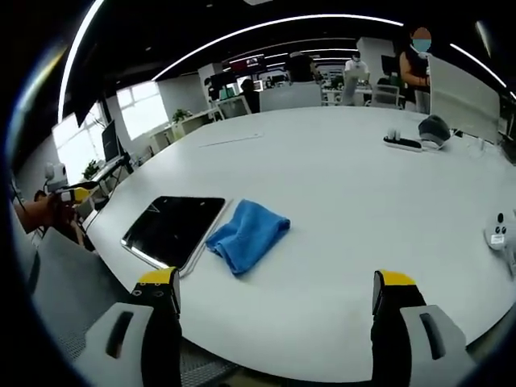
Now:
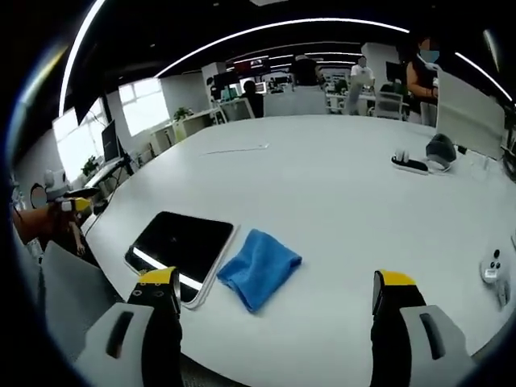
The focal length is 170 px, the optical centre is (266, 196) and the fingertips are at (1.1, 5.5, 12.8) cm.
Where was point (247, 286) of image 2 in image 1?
[233, 248]
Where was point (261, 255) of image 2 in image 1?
[250, 220]
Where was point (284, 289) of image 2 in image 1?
[272, 253]
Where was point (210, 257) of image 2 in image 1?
[201, 229]
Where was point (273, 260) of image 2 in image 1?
[261, 223]
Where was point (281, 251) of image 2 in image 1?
[270, 216]
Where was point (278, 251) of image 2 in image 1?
[267, 216]
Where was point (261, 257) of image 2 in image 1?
[250, 221]
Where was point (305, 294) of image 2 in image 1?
[295, 257]
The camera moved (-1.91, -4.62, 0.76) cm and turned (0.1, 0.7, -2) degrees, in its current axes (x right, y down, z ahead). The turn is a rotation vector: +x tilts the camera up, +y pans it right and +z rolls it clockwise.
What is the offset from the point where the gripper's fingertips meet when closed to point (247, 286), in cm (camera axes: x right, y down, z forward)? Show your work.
In image 1: (233, 248)
Lens distortion: too large to triangulate
Depth ≈ 17.0 cm
Right of the camera ≈ -2.1 cm
Down from the camera ≈ 10.1 cm
From the fingertips = (right, down, depth) - fingertips = (-2.1, 10.1, 17.0) - (1.1, 5.5, 12.8) = (-3.2, 4.6, 4.2) cm
Is that point where the fingertips would close? no
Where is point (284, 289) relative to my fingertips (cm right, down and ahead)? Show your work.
In image 1: (272, 253)
Lens distortion: too large to triangulate
Depth ≈ 18.6 cm
Right of the camera ≈ 2.2 cm
Down from the camera ≈ 11.5 cm
From the fingertips = (right, down, depth) - fingertips = (2.2, 11.5, 18.6) - (1.1, 5.5, 12.8) = (1.1, 6.0, 5.8) cm
Is that point where the fingertips would close? no
